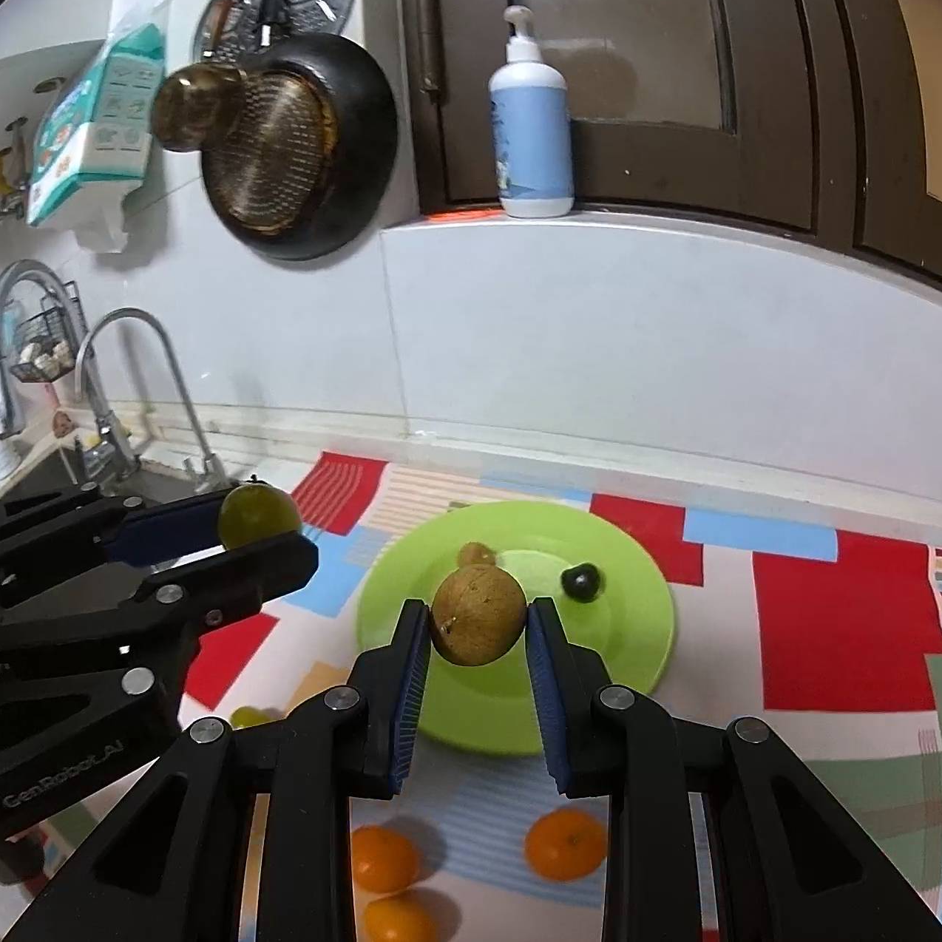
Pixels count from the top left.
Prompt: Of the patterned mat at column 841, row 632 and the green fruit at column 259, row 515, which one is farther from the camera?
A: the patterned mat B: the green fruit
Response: A

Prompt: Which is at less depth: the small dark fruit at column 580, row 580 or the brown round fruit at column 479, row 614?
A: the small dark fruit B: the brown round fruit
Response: B

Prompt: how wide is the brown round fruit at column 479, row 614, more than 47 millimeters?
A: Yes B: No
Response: B

